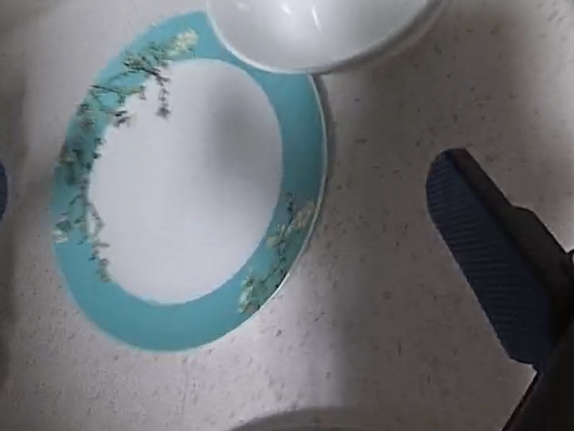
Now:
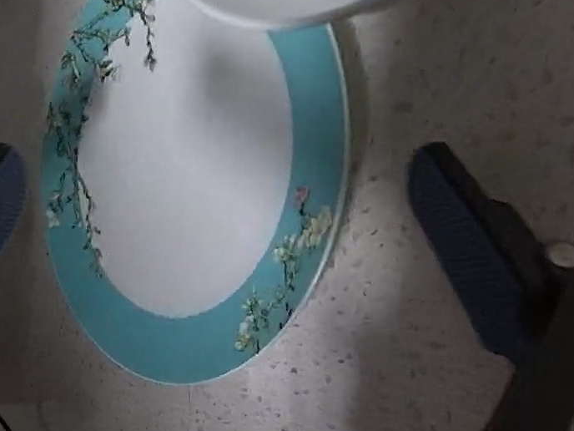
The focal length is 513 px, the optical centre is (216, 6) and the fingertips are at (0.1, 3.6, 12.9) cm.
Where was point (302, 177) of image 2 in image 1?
[290, 185]
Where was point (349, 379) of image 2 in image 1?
[323, 333]
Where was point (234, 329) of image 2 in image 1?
[234, 301]
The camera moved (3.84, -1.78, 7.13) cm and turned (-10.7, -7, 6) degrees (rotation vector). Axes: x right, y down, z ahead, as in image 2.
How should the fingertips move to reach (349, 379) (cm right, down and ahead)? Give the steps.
In image 1: (323, 333)
Lens distortion: too large to triangulate
Estimated depth: about 11.6 cm
Right of the camera: about 3.8 cm
Down from the camera: about 10.8 cm
From the fingertips = (right, down, depth) - fingertips = (3.8, 10.8, 11.6) - (0.1, 3.6, 12.9) = (3.7, 7.2, -1.3) cm
Would the fingertips close on that exact spot? no
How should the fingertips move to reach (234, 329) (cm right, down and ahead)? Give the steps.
In image 1: (234, 301)
Lens distortion: noticeable, but triangulation still works here
With the camera's turn undone = (234, 301) rotated by (10.7, 7, -6) degrees = (317, 182)
Shift in y = 182 - 329 = -147 px
Pixels from centre = 182 - 6 = 176 px
Depth = (focal length * move down - pixels from centre * move ahead) / shift = (513 * (-1.78) - 176 * 7.13) / (-147) = (-913.14 - 1254.88) / (-147) = -2168.02 / (-147) = 14.7 cm
Right of the camera: about 0.6 cm
Down from the camera: about 10.8 cm
From the fingertips = (right, down, depth) - fingertips = (0.6, 10.8, 14.7) - (0.1, 3.6, 12.9) = (0.5, 7.2, 1.8) cm
Would the fingertips close on that exact spot? no
